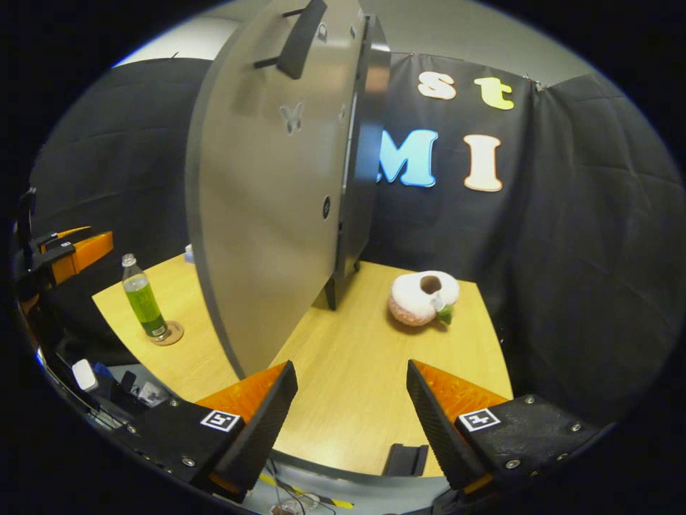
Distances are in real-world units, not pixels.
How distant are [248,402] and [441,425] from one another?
0.091 m

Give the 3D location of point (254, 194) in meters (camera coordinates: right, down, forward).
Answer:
(-0.071, -0.057, 0.167)

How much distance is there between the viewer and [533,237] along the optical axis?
0.607 m

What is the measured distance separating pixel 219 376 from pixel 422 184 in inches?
34.72

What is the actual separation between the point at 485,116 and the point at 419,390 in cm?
108.6

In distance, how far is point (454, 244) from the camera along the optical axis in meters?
0.789

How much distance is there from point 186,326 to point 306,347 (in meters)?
0.281

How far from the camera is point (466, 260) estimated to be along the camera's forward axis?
0.787 metres

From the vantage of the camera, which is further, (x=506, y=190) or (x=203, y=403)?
(x=506, y=190)

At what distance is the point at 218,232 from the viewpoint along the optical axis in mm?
139

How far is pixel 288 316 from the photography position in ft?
0.959

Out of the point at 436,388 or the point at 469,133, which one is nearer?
the point at 436,388

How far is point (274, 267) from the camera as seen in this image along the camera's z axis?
9.15 inches

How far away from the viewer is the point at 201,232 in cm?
12.2

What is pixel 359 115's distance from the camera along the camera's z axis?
1.135 feet

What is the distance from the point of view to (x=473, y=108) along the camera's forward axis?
648mm

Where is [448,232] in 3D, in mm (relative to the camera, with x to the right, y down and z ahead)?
(392, -110, 786)

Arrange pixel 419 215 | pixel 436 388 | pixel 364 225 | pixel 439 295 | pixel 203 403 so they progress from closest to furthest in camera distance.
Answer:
pixel 203 403, pixel 436 388, pixel 439 295, pixel 364 225, pixel 419 215

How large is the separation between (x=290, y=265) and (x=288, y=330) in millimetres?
107

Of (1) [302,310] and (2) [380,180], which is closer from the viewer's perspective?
(1) [302,310]

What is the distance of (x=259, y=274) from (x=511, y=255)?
0.902m

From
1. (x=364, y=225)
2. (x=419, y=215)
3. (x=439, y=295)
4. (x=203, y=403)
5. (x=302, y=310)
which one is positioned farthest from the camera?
(x=419, y=215)

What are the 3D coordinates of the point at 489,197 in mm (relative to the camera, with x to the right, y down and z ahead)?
(551, -265, 713)
